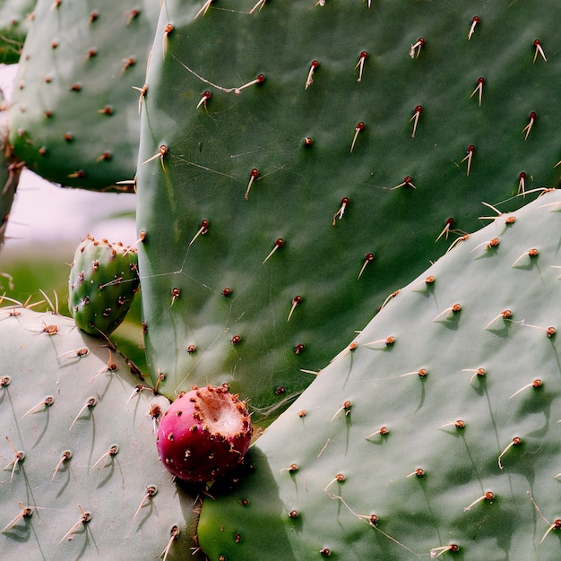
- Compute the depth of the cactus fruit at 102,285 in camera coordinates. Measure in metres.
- 0.67 m.
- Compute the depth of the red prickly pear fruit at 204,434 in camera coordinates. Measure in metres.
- 0.59 m.
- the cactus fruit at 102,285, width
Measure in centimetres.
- 4 cm wide.
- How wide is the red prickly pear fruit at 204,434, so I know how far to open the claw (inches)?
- 2 in wide.
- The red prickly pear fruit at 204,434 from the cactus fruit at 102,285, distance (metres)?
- Roughly 0.13 m.
